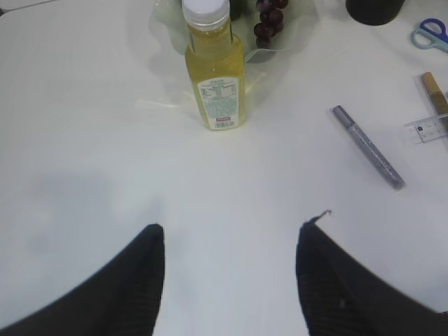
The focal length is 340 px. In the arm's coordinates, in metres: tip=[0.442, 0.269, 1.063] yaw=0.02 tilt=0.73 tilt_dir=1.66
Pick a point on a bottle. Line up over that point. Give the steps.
Bottle: at (214, 66)
Spot straight below the gripper: (243, 275)
Gap right in the image ≈ -0.023 m
Gap up in the image ≈ 0.188 m
Image right, in the arm's axes = (cos(yaw), sin(yaw)) = (cos(0.02), sin(0.02)) = (1.000, 0.020)
Image up, in the arm's axes = (-sin(yaw), cos(yaw)) = (-0.020, 1.000)
Move = gap right · image right + gap up · image up = -0.023 · (1.000, 0.020) + 0.188 · (-0.020, 1.000) = (-0.027, 0.188) m
New position = tip + move = (0.442, 0.269) + (-0.027, 0.188) = (0.415, 0.457) m
Distance to move = √((-0.027)² + 0.188²) = 0.190 m
Lined up before the move (within 0.02 m)? 0.190 ≥ 0.02, so no
